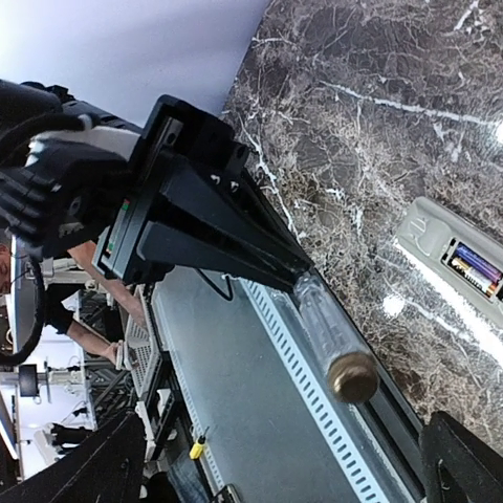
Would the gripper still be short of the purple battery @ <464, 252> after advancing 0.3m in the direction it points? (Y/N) N
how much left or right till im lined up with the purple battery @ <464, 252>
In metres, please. 0.135m right
